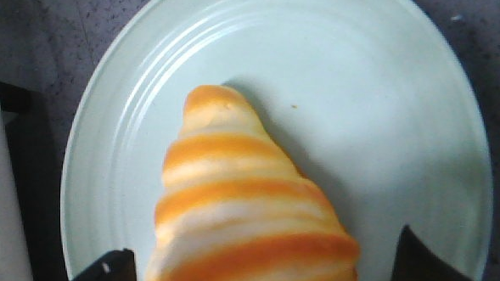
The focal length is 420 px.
Between the plate located at (351, 79) and the image centre, which has the larger pixel x-coordinate, the object or the centre? -> the object
To push the plate located at (351, 79) off the farther of the photo's left and right edges, which side of it do I poke, left or right? -> right
